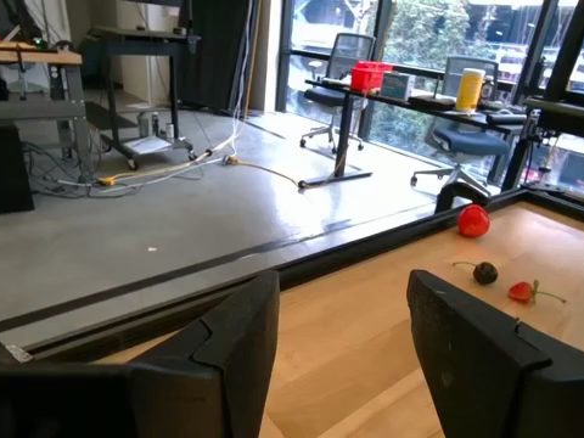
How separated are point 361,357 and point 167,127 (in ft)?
10.235

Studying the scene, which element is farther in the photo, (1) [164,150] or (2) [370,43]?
(2) [370,43]

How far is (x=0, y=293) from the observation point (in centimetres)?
146.6

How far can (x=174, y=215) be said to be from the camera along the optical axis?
2111 mm

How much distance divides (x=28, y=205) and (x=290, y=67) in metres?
2.821

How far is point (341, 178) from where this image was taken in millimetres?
2794

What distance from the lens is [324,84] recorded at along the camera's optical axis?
2335 millimetres

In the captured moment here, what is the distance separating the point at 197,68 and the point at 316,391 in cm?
378.8

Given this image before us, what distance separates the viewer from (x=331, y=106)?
11.073ft

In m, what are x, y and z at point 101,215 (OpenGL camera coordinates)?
(-0.977, 0.015, -2.046)

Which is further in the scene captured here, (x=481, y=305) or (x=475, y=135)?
(x=475, y=135)

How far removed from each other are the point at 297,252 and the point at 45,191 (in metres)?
1.501

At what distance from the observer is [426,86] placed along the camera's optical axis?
9.972ft

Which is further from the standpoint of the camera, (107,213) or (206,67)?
(206,67)

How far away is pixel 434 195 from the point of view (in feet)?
8.825

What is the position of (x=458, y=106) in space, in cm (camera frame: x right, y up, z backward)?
(78.3, 53.0, -183.1)

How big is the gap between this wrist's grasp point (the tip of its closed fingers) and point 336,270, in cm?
33.7

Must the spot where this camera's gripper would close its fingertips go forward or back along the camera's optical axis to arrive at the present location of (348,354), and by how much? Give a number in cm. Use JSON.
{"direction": "forward", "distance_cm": 21.6}

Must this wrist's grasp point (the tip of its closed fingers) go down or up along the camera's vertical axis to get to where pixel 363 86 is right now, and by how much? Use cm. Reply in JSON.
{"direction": "up", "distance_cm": 74.6}

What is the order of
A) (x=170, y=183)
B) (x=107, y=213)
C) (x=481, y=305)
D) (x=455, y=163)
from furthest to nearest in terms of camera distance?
(x=455, y=163), (x=170, y=183), (x=107, y=213), (x=481, y=305)

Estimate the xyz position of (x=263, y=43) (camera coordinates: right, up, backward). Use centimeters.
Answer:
(-27.3, 168.6, -379.4)

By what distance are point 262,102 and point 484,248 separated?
148.79 inches

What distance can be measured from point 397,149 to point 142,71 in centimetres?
239.9

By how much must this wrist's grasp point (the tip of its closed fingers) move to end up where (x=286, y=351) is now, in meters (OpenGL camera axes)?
(-0.018, -0.088, -0.213)

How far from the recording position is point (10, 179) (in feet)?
6.554

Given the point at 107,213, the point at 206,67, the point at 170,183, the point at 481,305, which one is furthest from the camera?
the point at 206,67

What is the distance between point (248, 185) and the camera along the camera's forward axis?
257.5 centimetres
